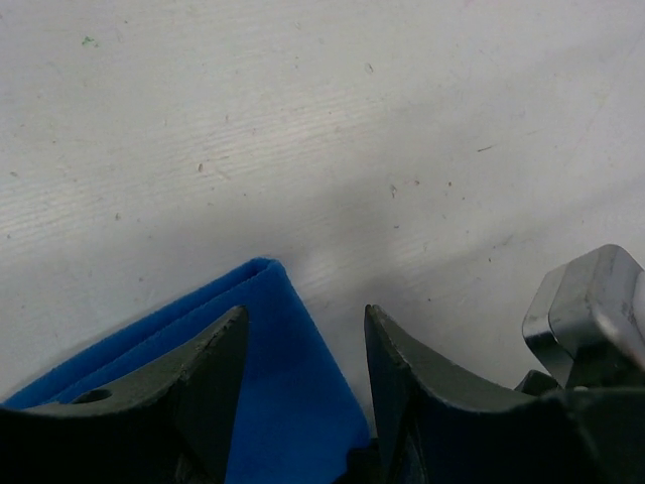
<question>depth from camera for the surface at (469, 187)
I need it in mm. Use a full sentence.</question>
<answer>The range from the camera to the surface at (469, 187) is 229 mm.</answer>
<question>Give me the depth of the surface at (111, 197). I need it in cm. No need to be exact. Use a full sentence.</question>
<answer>The camera sees the surface at (111, 197) at a depth of 18 cm.</answer>
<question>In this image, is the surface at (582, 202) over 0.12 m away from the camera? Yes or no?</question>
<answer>Yes.</answer>
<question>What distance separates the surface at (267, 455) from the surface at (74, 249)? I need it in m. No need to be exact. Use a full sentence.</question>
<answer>distance from the surface at (267, 455) to the surface at (74, 249) is roughly 0.14 m</answer>
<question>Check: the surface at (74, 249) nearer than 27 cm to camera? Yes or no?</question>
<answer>Yes.</answer>
